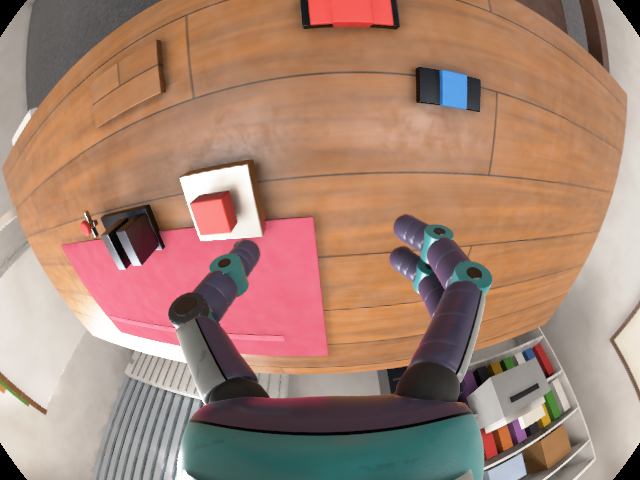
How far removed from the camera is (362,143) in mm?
282

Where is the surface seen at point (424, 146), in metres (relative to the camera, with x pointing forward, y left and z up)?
(0.280, -0.147, 0.131)

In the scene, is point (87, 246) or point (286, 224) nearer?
point (286, 224)

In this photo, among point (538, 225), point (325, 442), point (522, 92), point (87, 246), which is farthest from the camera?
point (87, 246)

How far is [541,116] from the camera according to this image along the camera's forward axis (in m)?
0.222

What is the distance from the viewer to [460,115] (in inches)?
9.81

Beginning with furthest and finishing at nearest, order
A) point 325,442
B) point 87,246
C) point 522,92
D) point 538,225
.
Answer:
1. point 87,246
2. point 538,225
3. point 522,92
4. point 325,442

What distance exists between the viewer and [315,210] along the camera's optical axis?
13.28 inches

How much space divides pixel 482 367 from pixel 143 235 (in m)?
2.062

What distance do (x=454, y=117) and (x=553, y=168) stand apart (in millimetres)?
281

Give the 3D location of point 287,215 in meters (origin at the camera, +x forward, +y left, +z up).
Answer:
(0.342, 0.049, 0.037)

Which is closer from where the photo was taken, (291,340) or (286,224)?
(286,224)

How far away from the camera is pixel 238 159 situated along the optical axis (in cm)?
29.3

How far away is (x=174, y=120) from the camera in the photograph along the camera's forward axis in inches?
10.02

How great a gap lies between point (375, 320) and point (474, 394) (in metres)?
1.346

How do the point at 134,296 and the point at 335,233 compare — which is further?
the point at 134,296

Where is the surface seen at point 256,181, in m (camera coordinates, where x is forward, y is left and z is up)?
(0.305, 0.089, 0.082)

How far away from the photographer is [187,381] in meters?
1.698

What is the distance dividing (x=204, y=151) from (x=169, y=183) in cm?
8.9

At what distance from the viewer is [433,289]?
0.292ft

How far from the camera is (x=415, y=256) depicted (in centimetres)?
10.8

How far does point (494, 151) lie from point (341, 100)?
25.6cm

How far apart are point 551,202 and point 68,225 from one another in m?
1.189
